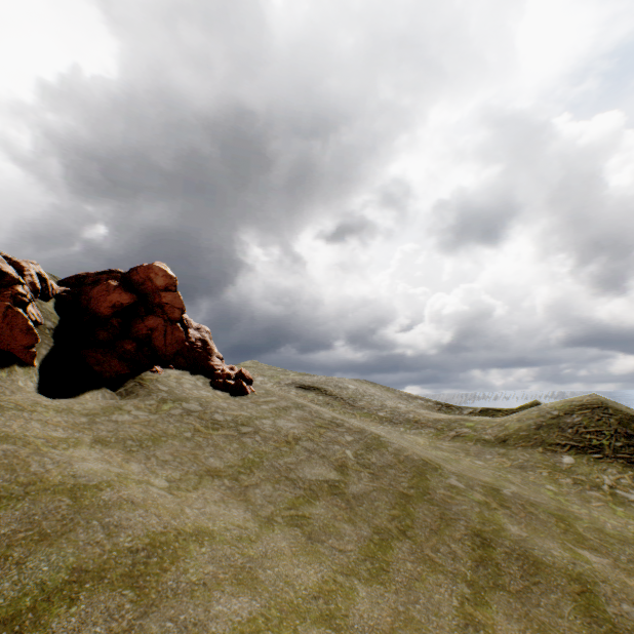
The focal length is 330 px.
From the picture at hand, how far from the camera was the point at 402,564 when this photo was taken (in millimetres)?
11265

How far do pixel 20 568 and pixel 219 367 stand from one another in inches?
770

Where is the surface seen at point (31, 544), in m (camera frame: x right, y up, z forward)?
(-6.15, -4.90, 7.04)

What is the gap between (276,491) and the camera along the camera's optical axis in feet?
44.3

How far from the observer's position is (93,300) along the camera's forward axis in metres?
23.0

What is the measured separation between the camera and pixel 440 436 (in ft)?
110

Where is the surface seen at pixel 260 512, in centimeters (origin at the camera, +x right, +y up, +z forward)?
(-207, -709, 1191)

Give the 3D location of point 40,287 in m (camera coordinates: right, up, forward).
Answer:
(-16.36, 1.68, 19.20)

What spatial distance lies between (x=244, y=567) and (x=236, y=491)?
4326mm

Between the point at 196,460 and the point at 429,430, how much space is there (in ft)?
90.9

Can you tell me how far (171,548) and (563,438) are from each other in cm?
3260

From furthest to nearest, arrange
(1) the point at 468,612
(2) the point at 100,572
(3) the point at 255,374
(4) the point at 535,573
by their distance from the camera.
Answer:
(3) the point at 255,374 > (4) the point at 535,573 > (1) the point at 468,612 > (2) the point at 100,572

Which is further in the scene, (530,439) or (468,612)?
(530,439)

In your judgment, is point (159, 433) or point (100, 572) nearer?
point (100, 572)

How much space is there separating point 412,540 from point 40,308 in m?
22.7

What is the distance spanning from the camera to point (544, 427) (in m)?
30.8

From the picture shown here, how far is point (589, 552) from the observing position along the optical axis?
14084 millimetres

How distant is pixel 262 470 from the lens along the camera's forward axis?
14.7m

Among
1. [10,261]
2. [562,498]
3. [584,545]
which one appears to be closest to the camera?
[584,545]

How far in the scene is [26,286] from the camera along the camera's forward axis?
18045mm

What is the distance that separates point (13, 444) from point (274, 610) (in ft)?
30.3

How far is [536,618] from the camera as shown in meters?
10.1

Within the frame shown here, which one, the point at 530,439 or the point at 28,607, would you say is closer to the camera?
the point at 28,607
